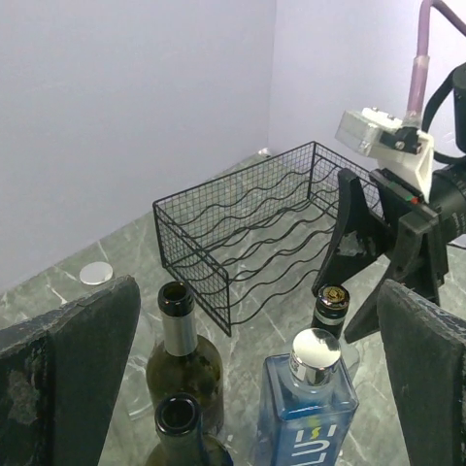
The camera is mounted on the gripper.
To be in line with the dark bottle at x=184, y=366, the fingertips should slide 7.5 cm left.
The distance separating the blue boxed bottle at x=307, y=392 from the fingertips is 17.4 cm.
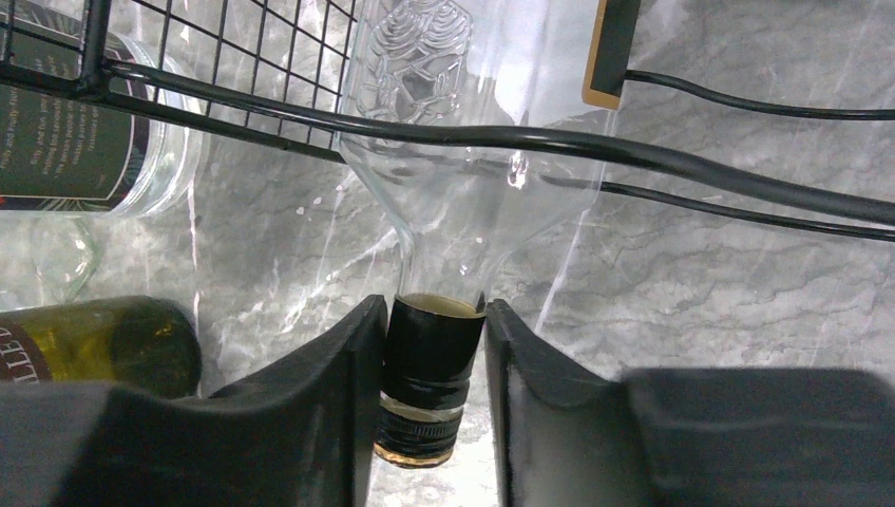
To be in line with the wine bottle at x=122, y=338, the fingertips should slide 14.9 cm left.
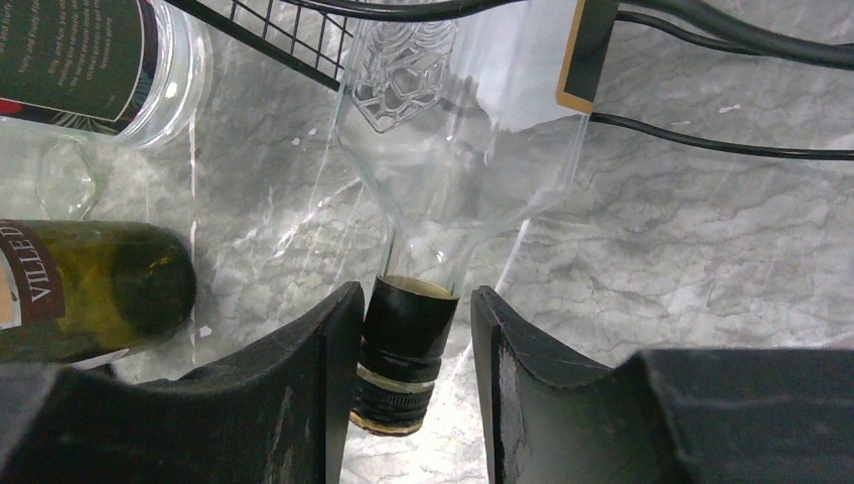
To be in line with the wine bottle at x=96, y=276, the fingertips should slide 14.8 cm left.
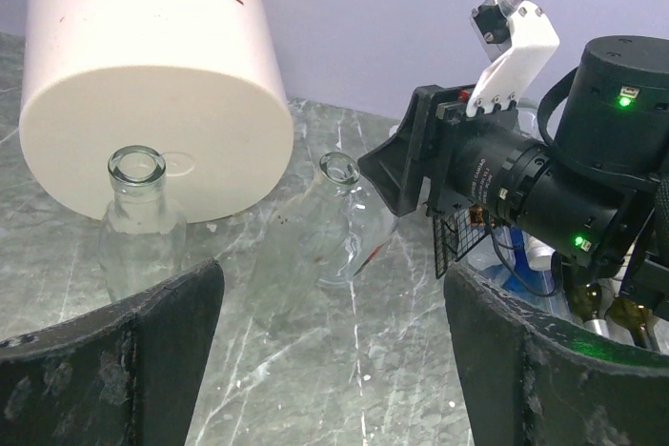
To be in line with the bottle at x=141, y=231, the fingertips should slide 12.7 cm left.
